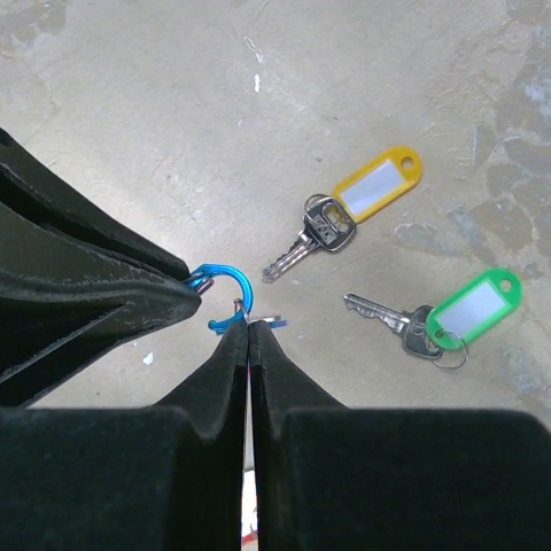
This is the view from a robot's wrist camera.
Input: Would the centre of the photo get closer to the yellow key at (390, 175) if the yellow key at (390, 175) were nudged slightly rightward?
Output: No
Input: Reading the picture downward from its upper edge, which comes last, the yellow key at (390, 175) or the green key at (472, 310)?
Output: The green key
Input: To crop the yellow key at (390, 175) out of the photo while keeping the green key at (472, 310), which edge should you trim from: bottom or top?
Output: Top
